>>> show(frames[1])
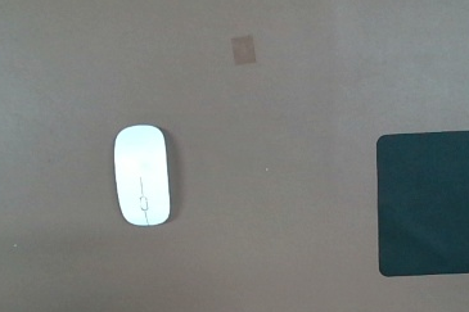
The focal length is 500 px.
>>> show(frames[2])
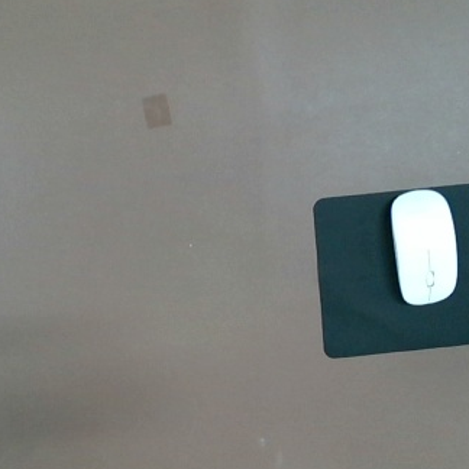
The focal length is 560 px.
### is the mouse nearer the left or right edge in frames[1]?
left

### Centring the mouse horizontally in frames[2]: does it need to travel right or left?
left

